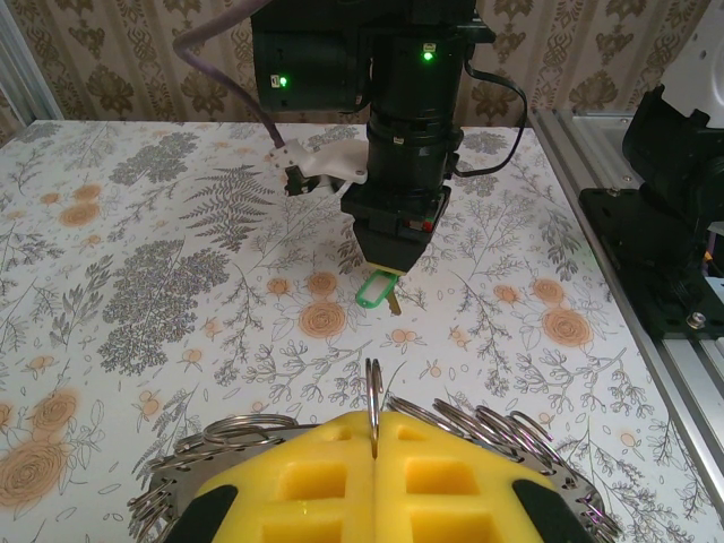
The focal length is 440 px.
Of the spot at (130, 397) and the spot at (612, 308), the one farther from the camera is the spot at (612, 308).
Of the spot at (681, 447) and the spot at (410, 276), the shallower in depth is the spot at (681, 447).
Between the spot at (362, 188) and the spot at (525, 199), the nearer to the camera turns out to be the spot at (362, 188).
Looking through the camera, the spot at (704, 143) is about 30.8 centimeters away.
